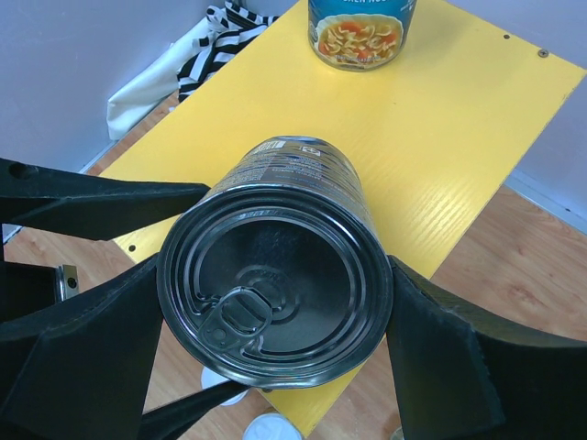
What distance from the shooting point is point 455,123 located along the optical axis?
275 millimetres

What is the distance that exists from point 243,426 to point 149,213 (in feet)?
1.491

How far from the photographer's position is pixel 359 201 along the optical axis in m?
0.142

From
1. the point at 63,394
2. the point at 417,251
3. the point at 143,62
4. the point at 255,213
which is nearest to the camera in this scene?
the point at 63,394

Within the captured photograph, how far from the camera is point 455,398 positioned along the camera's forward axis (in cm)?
7.4

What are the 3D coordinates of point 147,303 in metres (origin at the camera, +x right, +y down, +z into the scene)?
(-0.049, 0.029, 0.121)

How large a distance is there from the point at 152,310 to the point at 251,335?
1.47 inches

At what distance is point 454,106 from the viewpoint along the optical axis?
0.920ft

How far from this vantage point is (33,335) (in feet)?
0.233

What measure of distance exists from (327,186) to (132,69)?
723mm

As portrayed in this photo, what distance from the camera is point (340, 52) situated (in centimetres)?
28.3

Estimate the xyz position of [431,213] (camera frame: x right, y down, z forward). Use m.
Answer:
(0.099, -0.003, 0.250)

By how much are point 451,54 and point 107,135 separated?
2.280 ft

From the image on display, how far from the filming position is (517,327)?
0.073 m

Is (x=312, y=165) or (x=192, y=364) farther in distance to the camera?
(x=192, y=364)

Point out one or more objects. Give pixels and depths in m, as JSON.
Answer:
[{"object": "dark blue-labelled can", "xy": [276, 285], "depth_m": 0.120}, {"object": "striped cloth", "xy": [221, 27], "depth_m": 0.729}, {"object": "blue Progresso can", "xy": [359, 27], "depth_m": 0.258}]

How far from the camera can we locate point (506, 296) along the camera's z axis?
55.8cm

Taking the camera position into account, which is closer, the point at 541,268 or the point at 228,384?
the point at 228,384
